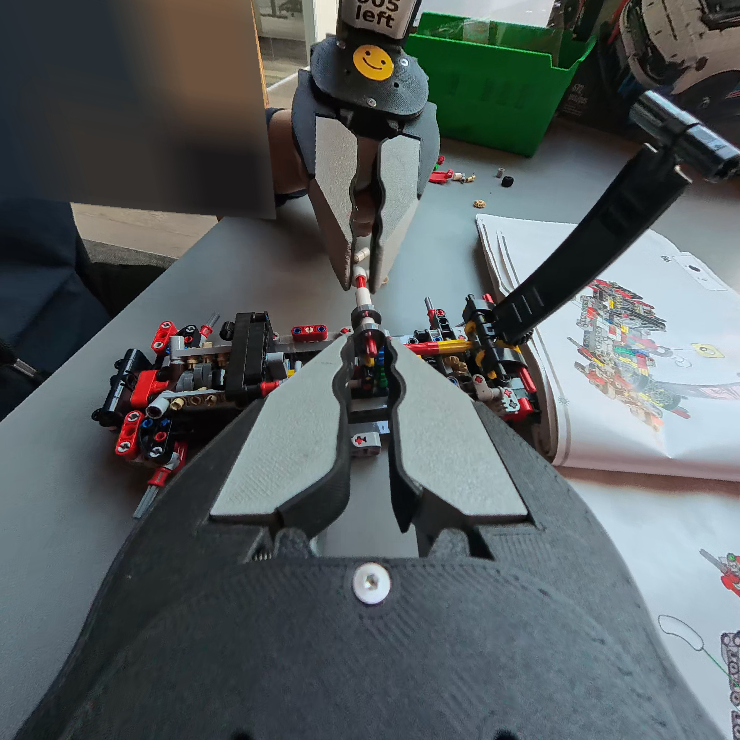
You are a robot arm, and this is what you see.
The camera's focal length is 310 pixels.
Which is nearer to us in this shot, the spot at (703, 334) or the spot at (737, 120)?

The spot at (703, 334), it seems.

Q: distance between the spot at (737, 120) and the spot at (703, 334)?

Roughly 443mm in a straight line.

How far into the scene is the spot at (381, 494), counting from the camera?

It's about 166mm away.

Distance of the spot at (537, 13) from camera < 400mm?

Nope.

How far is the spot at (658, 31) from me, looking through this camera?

Depth: 424mm.

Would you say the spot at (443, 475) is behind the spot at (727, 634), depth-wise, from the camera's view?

Nope.

